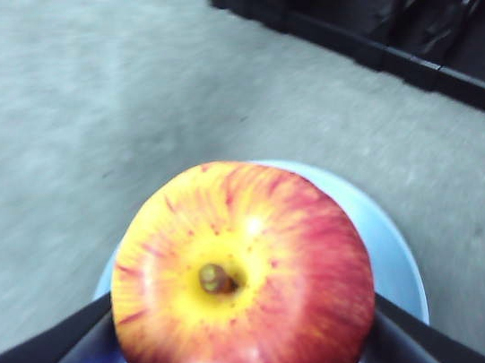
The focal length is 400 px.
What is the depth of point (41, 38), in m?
0.438
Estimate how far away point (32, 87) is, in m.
0.404
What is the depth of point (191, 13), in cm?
40.7
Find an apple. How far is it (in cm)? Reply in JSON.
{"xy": [243, 286], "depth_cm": 9.1}
